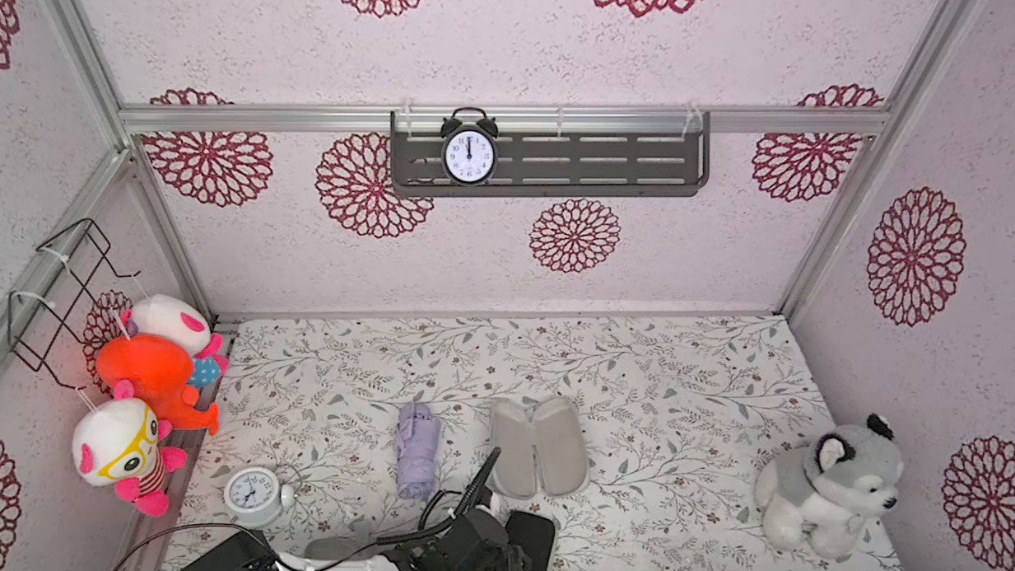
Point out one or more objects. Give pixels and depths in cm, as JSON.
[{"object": "white alarm clock", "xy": [253, 495], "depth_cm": 94.6}, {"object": "husky plush toy", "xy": [816, 498], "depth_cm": 86.0}]
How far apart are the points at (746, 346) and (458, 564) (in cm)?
80.1
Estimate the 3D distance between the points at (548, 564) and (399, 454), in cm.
29.2
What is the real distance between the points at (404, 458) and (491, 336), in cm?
34.2
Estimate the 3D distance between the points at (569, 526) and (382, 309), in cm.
59.6
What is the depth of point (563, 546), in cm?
93.3
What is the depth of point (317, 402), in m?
1.111
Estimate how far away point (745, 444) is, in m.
1.052
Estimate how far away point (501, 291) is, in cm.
124.9
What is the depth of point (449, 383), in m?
1.132
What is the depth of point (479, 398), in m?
1.114
